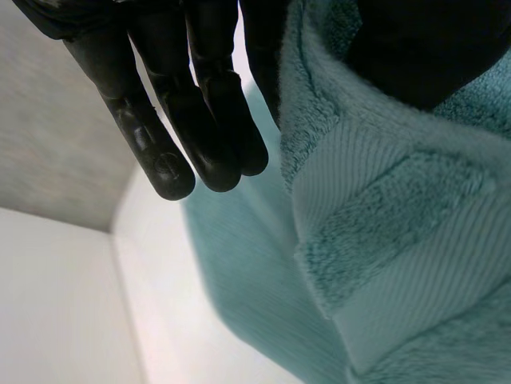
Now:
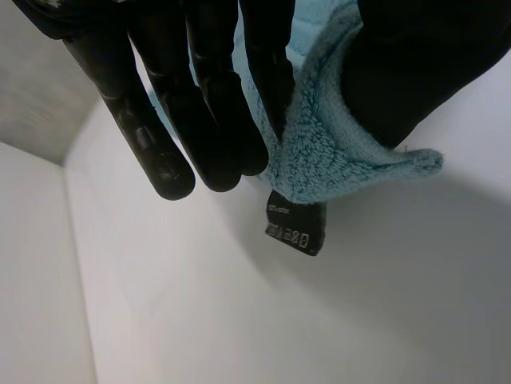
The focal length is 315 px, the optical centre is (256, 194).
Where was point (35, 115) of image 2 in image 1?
[81, 188]
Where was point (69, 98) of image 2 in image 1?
[110, 166]
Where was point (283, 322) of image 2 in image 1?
out of view
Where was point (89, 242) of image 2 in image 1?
[151, 332]
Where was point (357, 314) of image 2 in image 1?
out of view
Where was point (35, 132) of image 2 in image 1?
[83, 204]
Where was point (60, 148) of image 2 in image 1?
[106, 215]
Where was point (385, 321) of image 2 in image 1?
out of view
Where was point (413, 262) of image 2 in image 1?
out of view
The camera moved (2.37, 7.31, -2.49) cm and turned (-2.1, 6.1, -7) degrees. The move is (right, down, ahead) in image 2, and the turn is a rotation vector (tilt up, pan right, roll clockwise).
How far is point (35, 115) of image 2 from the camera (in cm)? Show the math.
Same point in image 1: (81, 188)
Lens distortion: small
Corrected for the turn = (81, 188) rotated by (2.1, -6.1, 7) degrees = (37, 151)
Disparity in y = 151 - 115 = 36 px
Pixels from centre = 151 - 194 = -43 px
Depth = (focal length * move down - pixels from centre * move ahead) / disparity = (315 * 7.31 - (-43) * (-2.49)) / 36 = (2302.65 - 107.07) / 36 = 2195.58 / 36 = 61.0 cm
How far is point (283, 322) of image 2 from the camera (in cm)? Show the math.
Same point in image 1: out of view, so can't triangulate
Estimated depth ≈ 16.8 cm
